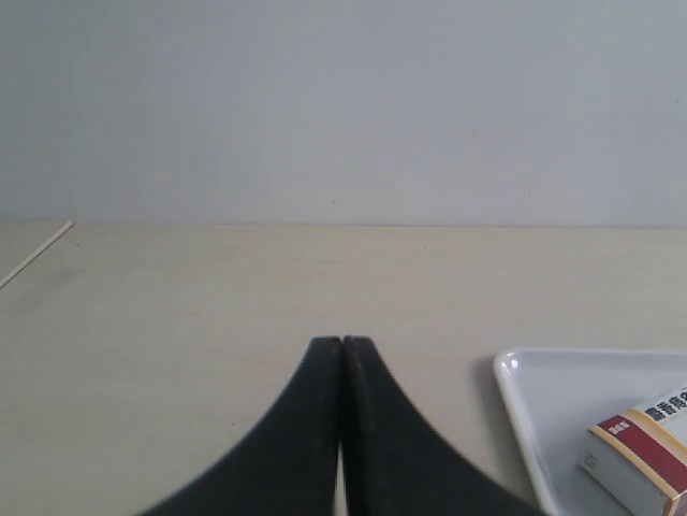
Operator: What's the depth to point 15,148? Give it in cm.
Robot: ~65.1 cm.
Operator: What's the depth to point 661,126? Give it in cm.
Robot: ~64.0 cm.
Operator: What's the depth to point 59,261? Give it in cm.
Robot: ~61.4 cm.
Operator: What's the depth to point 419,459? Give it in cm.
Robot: ~7.1 cm.
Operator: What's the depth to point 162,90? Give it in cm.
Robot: ~61.7 cm.
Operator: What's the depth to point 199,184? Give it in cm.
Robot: ~67.5 cm.
